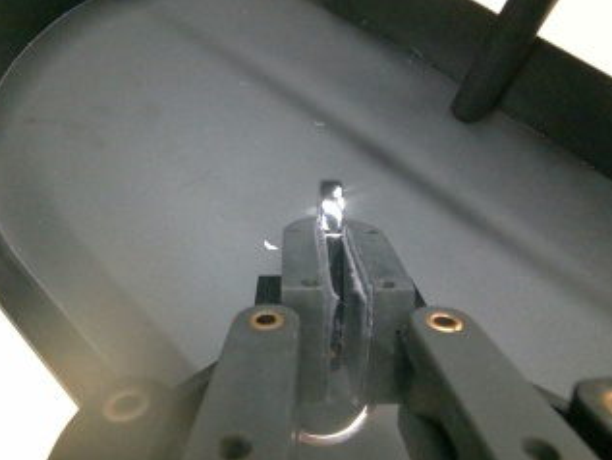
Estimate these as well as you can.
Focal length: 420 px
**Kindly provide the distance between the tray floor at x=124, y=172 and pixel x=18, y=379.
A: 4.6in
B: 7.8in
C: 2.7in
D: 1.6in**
C: 2.7in

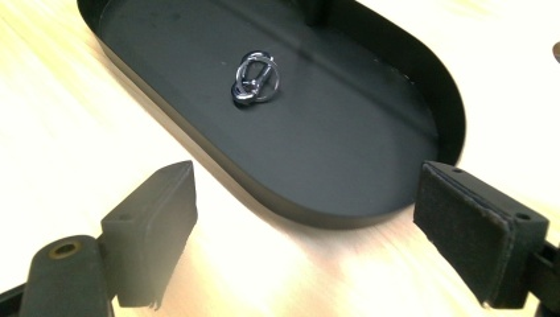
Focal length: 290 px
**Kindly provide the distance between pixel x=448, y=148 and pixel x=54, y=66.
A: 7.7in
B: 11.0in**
B: 11.0in

